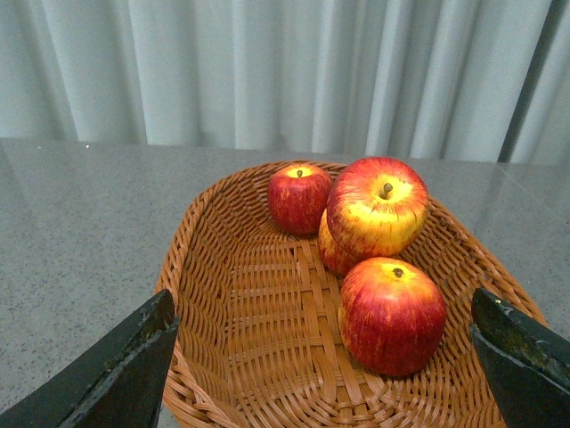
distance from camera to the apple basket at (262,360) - 24 cm
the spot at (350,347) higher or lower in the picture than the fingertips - Lower
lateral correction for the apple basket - Left
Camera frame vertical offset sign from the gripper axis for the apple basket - Down
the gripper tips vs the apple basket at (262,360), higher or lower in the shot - Higher
